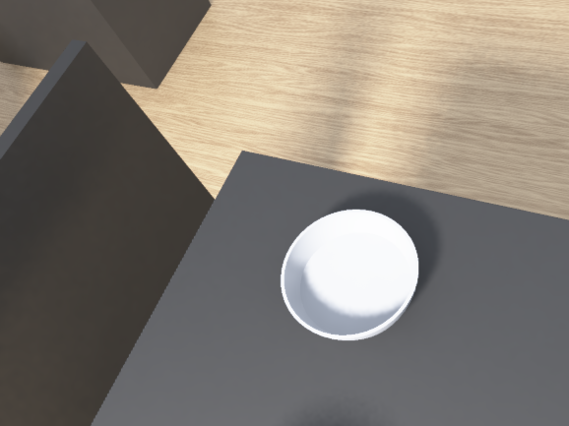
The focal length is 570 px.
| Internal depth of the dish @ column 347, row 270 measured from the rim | 24 millimeters |
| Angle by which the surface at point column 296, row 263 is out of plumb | 16° |
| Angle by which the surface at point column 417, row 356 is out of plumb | 90° |
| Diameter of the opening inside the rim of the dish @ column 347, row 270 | 108 millimeters |
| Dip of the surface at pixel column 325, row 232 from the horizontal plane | 73° |
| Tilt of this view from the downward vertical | 36° |
